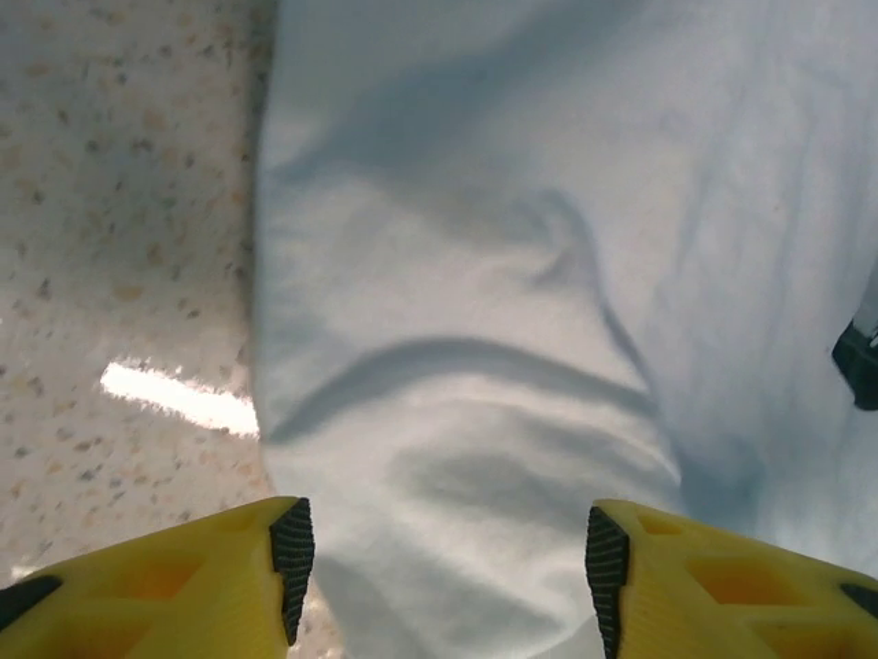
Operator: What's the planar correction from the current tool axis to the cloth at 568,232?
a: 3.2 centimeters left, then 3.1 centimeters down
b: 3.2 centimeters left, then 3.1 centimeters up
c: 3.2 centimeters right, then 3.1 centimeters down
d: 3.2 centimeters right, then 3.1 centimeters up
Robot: d
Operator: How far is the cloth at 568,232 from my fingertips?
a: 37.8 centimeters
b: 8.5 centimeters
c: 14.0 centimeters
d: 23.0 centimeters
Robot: b
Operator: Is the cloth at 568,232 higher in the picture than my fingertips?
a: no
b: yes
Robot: b
